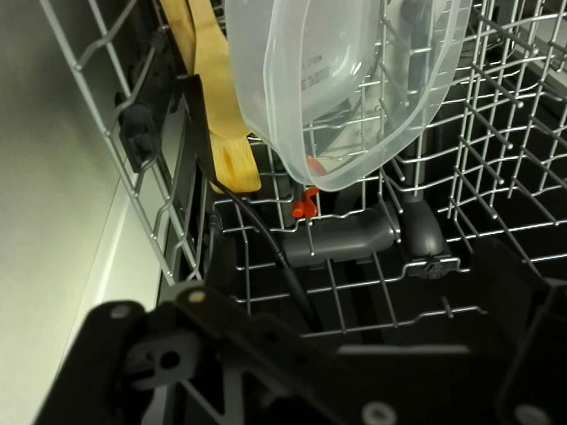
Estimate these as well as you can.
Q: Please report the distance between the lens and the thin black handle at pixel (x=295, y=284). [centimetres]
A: 47.4 centimetres.
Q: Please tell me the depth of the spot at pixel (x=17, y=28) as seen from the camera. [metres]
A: 0.383 metres.
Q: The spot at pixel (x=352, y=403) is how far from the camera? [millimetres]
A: 72 millimetres.
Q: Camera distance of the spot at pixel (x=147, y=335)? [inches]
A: 4.3 inches.
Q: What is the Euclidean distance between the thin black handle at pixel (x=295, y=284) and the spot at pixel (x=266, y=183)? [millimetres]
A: 121 millimetres.
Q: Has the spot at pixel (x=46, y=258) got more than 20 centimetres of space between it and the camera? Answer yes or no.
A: Yes.
